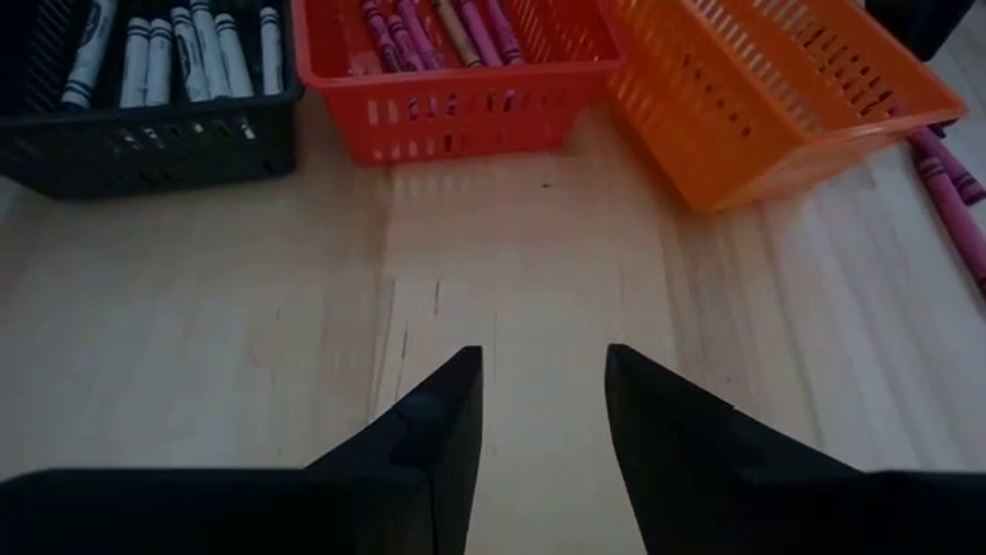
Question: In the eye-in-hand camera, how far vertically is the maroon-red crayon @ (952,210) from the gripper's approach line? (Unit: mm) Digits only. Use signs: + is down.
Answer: -5

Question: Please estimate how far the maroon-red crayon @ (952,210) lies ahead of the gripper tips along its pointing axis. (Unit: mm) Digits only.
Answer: 133

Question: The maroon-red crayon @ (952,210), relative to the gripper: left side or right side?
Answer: right

